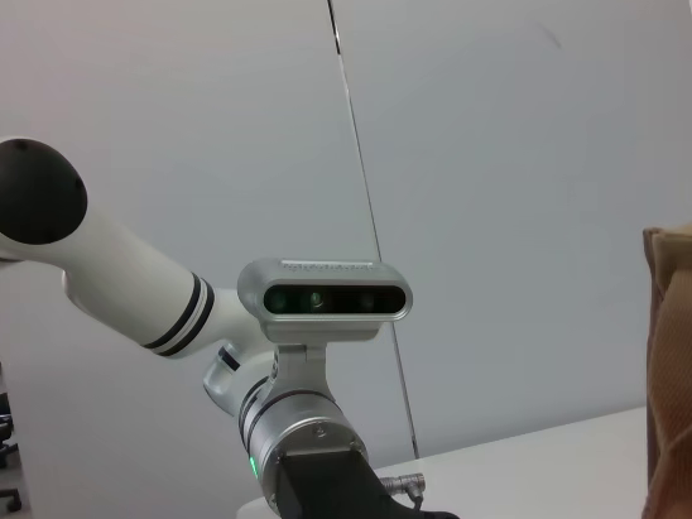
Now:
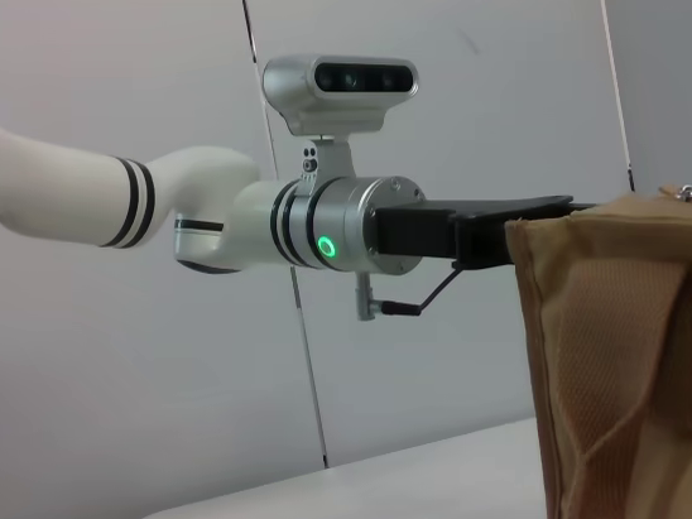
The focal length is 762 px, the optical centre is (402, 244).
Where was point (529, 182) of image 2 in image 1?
[614, 173]
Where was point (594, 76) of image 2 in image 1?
[680, 63]
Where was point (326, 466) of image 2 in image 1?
[416, 455]
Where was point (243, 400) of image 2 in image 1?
[336, 391]
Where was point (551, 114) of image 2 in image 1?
[635, 103]
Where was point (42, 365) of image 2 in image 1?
[152, 358]
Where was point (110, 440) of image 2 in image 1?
[215, 428]
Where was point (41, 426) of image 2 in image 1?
[152, 415]
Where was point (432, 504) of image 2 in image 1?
[522, 494]
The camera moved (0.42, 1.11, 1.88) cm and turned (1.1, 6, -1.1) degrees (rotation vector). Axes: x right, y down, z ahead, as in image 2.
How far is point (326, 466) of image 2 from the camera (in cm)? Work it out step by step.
In image 1: (416, 455)
Lens distortion: small
With the camera's turn undone = (416, 455) rotated by (-1.1, -6, 1.1) degrees = (332, 471)
Disparity in x = 332 - 326 = 6 px, too small to triangulate
Estimated depth: about 81.9 cm
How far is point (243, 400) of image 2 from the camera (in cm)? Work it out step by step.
In image 1: (336, 391)
Lens distortion: small
With the camera's turn undone = (336, 391) rotated by (-1.1, -6, 1.1) degrees = (251, 406)
Disparity in x = 251 - 243 = 8 px, too small to triangulate
Estimated depth: about 80.1 cm
